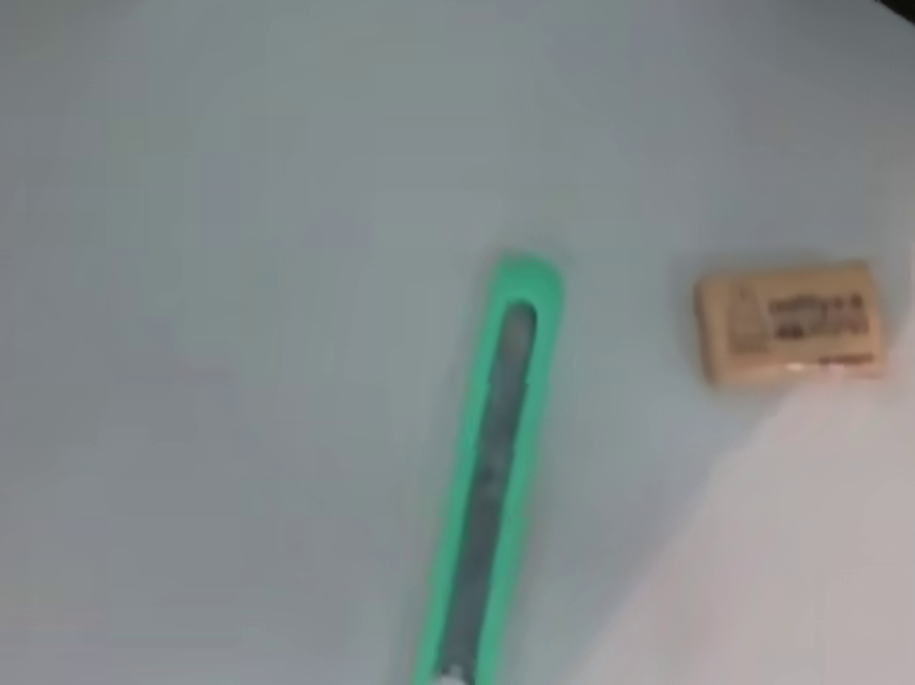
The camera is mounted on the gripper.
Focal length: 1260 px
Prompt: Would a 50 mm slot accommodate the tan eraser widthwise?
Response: yep

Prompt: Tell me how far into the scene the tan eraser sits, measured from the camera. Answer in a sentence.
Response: The tan eraser appears at a camera distance of 244 mm.

